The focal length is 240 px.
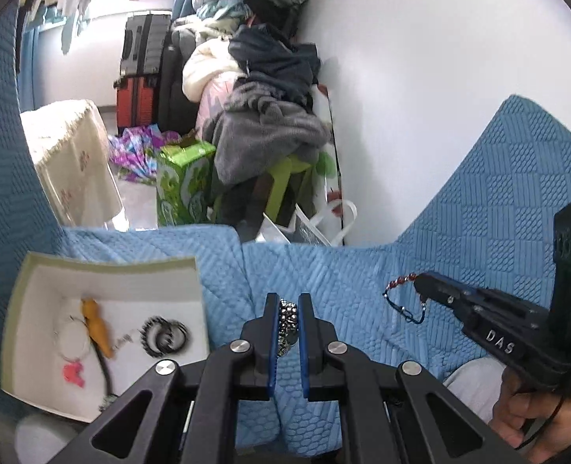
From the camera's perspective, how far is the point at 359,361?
0.07 meters

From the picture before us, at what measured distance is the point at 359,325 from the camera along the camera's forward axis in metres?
0.38

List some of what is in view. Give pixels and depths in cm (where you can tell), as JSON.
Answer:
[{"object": "pink trinket", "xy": [72, 372]}, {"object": "orange charm", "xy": [96, 325], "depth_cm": 22.2}, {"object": "blue sofa cover", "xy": [353, 294], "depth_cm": 42.0}, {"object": "dark ring", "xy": [165, 335]}, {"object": "white box", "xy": [106, 266], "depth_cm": 20.5}]

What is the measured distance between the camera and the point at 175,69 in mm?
979

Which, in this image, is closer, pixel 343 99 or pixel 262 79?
pixel 262 79

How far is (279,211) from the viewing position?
803 millimetres

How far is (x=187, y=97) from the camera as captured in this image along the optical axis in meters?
0.97

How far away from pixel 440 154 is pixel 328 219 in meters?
0.42

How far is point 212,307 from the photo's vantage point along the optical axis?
1.045 feet

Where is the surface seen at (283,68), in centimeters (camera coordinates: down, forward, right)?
(-59.1, 73.2, -1.0)

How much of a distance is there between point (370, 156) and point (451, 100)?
33.3 cm

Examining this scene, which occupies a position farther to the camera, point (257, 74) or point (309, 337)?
point (257, 74)

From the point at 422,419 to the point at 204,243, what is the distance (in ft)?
1.30

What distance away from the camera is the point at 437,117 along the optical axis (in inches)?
18.83

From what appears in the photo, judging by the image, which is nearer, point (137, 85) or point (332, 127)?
point (332, 127)

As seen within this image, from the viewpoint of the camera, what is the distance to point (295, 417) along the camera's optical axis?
239 millimetres

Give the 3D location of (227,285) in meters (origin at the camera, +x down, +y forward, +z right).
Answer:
(0.080, 0.352, -0.087)

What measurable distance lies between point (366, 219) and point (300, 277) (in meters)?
0.43
